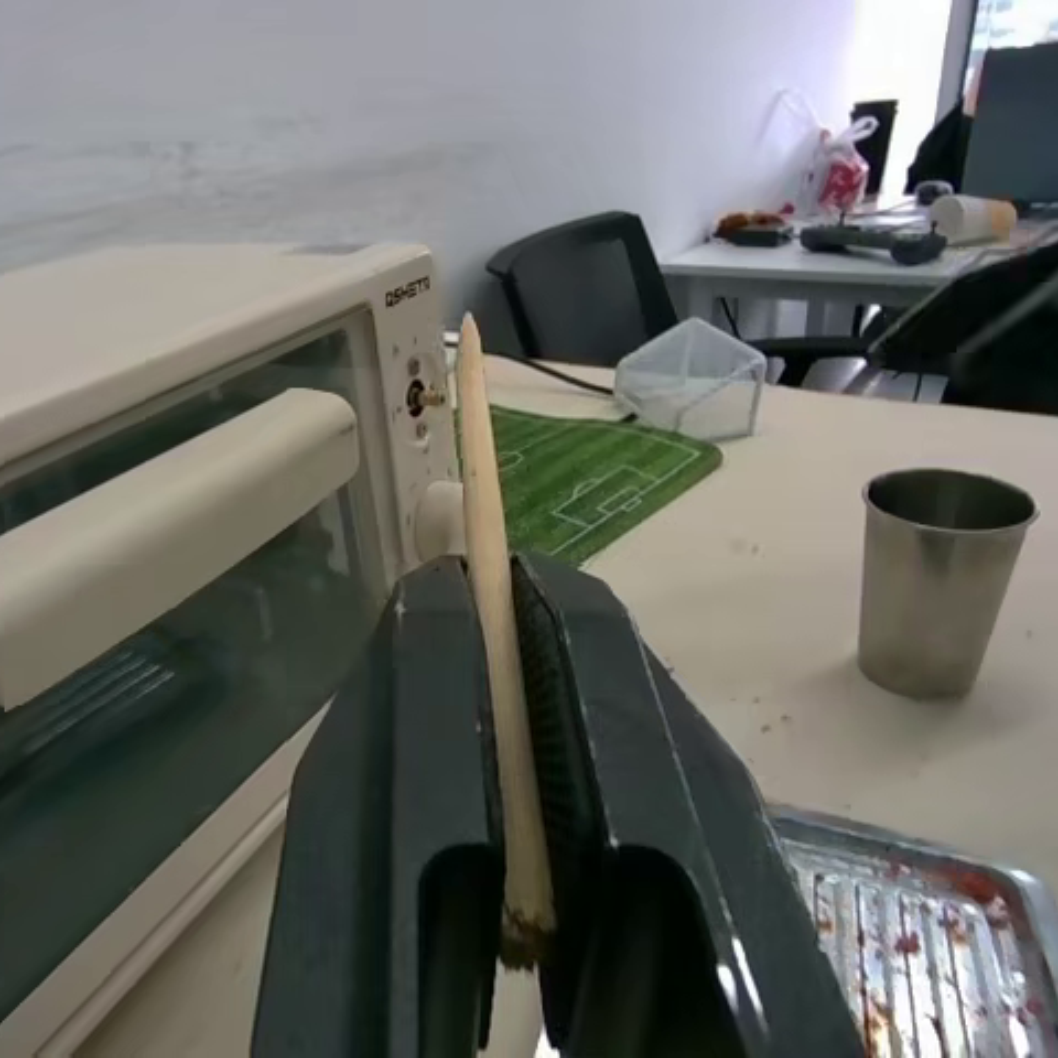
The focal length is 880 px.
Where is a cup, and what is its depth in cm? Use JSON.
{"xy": [946, 578], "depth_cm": 33.3}
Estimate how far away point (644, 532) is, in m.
0.523
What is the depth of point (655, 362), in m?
0.701
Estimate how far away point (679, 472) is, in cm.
58.5
